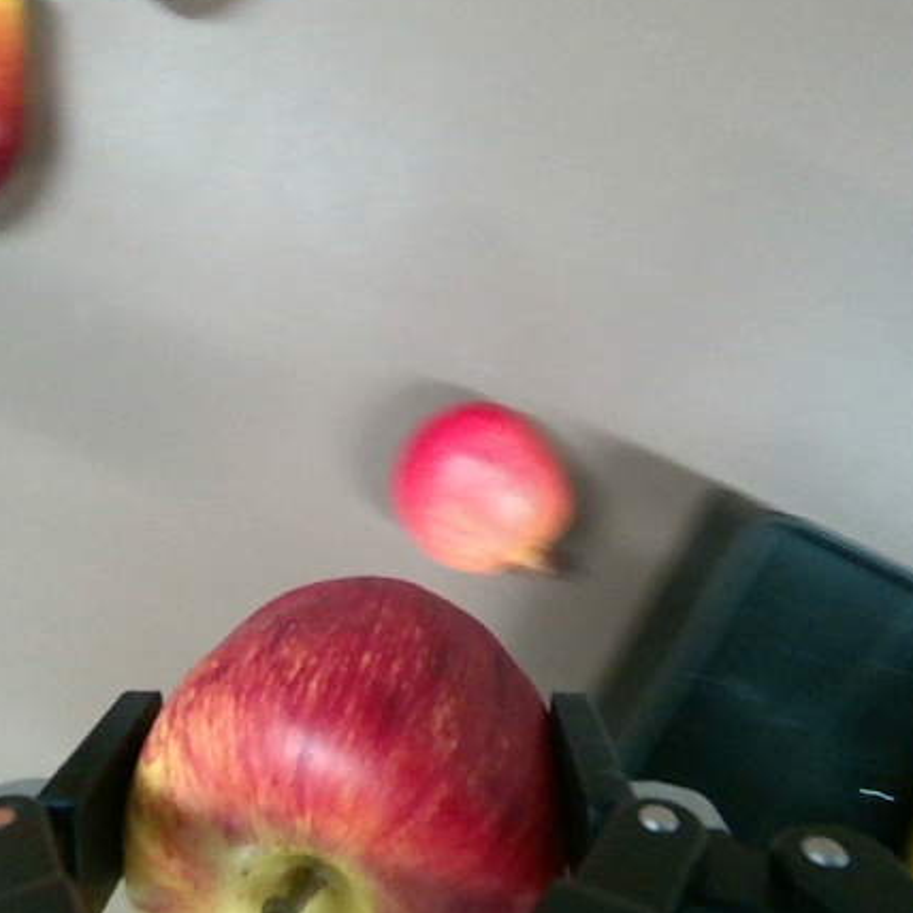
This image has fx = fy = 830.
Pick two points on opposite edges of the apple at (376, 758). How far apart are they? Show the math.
True size ≈ 6.4 cm
Endpoints: (139, 758), (553, 758)
Apparent size = 553 − 139 = 414 px
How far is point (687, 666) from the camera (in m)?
0.425
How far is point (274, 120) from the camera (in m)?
0.412
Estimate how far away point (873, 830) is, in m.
0.425
